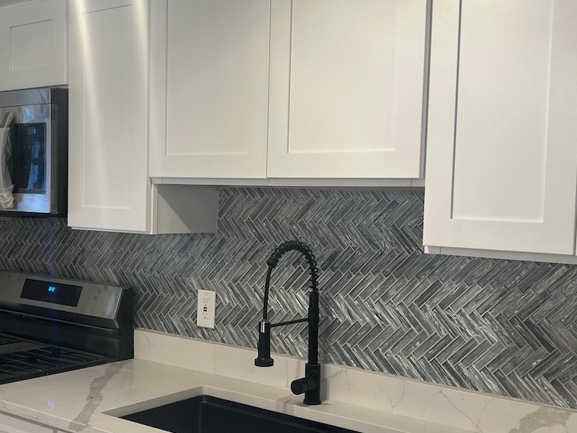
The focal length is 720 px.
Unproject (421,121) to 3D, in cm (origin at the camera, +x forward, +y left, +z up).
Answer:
(171, -31, 22)

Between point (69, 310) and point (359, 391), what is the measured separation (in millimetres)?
1274

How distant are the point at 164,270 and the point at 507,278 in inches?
50.7

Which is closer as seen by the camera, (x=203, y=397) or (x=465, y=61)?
(x=465, y=61)

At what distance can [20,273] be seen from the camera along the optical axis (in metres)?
3.05

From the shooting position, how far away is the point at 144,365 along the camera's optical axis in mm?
2606

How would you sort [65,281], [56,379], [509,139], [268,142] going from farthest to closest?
[65,281] → [56,379] → [268,142] → [509,139]

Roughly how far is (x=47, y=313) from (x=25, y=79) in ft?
3.07

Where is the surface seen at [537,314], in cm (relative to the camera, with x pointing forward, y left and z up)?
(186, -64, -25)

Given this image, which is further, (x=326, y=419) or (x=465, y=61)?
(x=326, y=419)

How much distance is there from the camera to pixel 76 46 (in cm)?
246

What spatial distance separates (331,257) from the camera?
7.34 ft

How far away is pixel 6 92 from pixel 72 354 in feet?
3.29

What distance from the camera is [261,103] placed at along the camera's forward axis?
6.56 feet

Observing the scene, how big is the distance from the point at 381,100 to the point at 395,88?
45 millimetres

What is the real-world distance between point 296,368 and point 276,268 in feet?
1.09

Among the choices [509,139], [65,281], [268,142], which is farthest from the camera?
[65,281]

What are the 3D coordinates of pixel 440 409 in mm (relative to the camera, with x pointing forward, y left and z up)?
(1984, -416, -529)

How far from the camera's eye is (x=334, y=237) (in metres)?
2.23

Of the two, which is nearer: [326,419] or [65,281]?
[326,419]

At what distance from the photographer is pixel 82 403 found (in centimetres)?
210

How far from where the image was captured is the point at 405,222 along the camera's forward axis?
209cm

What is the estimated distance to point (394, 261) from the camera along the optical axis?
2112 mm
